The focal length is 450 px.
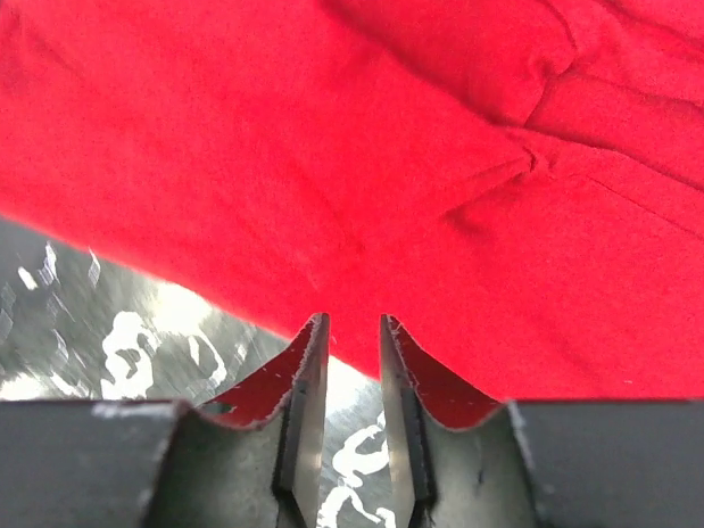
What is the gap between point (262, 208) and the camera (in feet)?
0.628

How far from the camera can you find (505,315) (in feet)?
0.634

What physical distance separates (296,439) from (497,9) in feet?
0.552

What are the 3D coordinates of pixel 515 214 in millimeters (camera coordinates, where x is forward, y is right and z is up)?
(183, 68, 20)

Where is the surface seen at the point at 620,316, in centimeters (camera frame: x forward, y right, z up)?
(19.2, 11.8, -2.3)

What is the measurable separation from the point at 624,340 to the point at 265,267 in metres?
0.163

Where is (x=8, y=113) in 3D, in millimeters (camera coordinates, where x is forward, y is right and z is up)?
(193, -149, 65)

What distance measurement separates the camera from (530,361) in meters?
0.198

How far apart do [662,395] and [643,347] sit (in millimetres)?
26

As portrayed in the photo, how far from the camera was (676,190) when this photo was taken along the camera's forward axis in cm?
17.8

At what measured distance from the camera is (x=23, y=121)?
0.636 ft

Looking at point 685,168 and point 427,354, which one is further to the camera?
point 685,168

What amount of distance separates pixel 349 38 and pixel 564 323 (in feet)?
0.488

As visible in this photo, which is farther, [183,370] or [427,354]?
[183,370]

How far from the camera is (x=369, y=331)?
0.655 feet

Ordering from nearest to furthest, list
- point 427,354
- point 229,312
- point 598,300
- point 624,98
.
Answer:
point 427,354
point 624,98
point 598,300
point 229,312

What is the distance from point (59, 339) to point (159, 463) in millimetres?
235

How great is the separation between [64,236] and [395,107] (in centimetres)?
16.2

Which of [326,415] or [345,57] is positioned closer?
[345,57]

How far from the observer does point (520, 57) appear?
17.0cm

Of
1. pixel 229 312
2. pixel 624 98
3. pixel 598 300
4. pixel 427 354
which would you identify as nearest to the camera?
pixel 427 354

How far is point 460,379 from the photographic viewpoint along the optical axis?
92 millimetres

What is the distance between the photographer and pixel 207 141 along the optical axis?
189 mm
